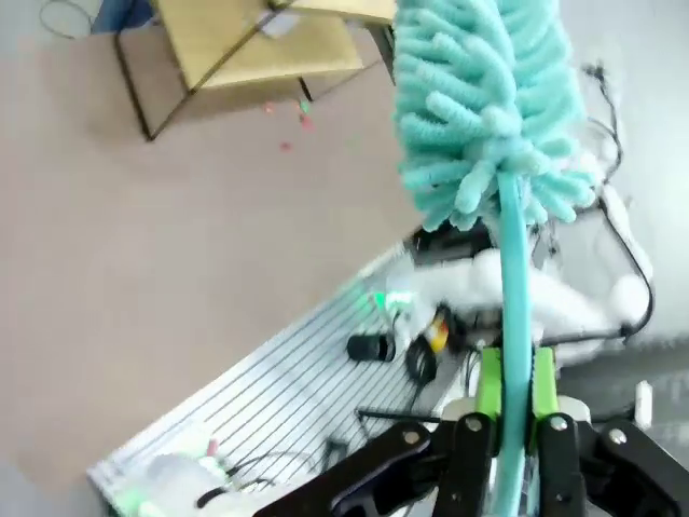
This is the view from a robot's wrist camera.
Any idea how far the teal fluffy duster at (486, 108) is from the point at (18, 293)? 21.1 in
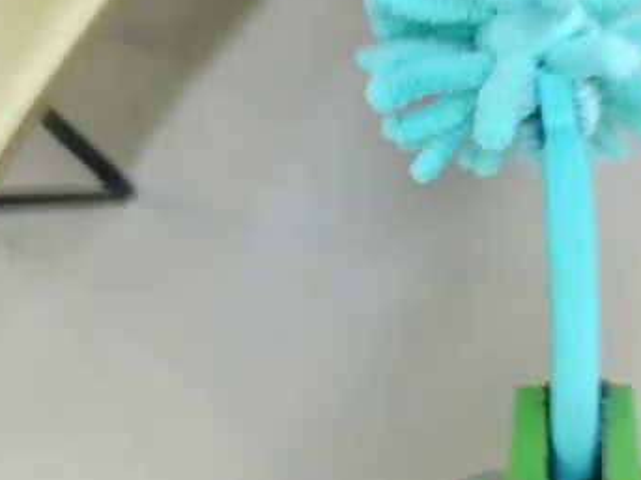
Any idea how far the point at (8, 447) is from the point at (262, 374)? 6.4 in
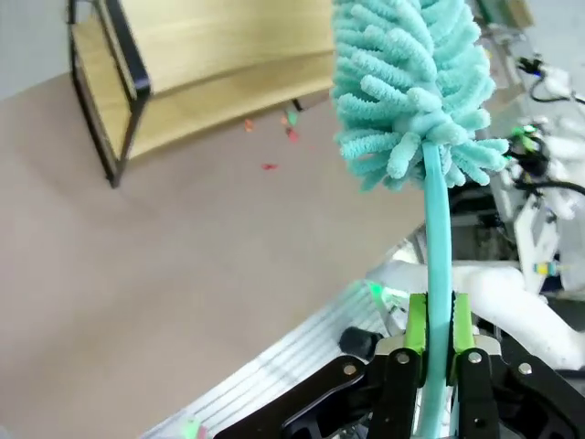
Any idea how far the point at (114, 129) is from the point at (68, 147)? 6.5 in
